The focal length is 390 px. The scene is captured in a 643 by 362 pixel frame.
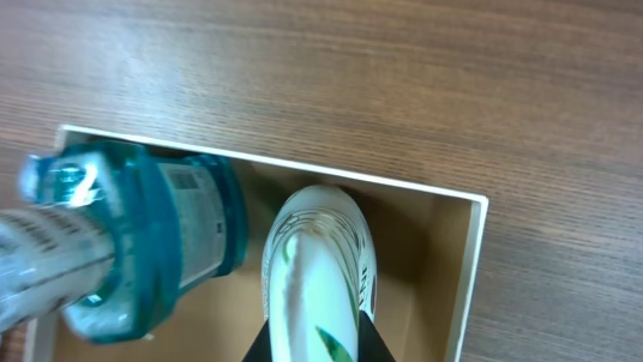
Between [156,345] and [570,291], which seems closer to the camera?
[570,291]

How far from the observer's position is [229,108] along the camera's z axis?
0.271 m

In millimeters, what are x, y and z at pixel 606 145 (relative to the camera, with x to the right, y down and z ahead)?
(185, -23, 247)

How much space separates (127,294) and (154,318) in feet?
0.056

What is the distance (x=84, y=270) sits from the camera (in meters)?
0.128

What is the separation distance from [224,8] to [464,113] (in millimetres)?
179

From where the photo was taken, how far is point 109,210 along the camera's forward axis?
0.471 ft

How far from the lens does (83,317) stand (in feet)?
0.453

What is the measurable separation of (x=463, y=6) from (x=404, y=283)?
18.8 cm

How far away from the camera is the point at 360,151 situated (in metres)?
0.262

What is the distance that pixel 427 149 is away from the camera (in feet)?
0.847

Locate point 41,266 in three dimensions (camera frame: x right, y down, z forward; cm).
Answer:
(-8.1, 2.5, 11.3)

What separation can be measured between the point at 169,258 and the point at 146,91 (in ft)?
0.529

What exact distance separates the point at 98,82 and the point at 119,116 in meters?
0.029

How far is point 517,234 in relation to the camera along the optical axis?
0.253 m

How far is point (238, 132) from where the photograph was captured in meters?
0.270

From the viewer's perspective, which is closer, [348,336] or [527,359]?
[348,336]

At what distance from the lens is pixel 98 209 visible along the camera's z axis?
143 mm

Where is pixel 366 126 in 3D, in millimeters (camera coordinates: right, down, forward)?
(30, -37, 262)

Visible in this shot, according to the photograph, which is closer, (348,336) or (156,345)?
(348,336)

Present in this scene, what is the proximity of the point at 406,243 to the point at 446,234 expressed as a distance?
2.7cm
